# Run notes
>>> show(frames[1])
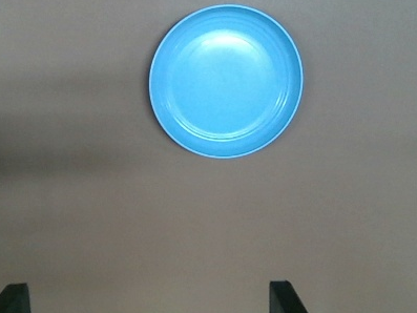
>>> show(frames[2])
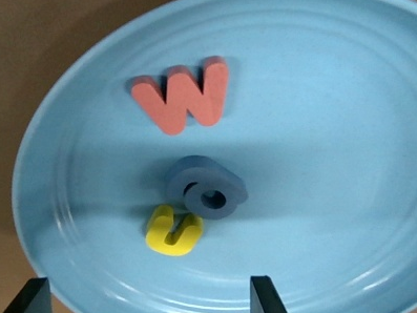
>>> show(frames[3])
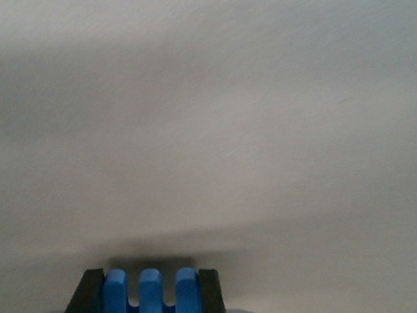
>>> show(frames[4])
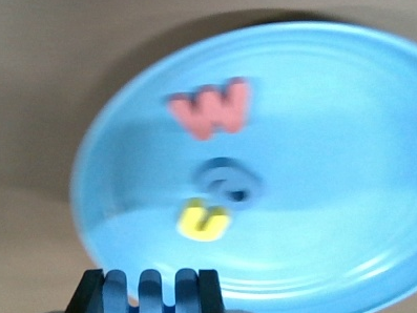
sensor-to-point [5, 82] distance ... 7 inches.
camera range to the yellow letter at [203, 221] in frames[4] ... 9 inches.
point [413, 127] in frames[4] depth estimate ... 8 inches.
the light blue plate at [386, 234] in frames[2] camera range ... 8 inches.
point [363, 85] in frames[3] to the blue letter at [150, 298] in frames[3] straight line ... 4 inches.
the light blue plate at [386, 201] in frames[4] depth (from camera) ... 9 inches.
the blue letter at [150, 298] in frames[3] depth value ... 6 inches.
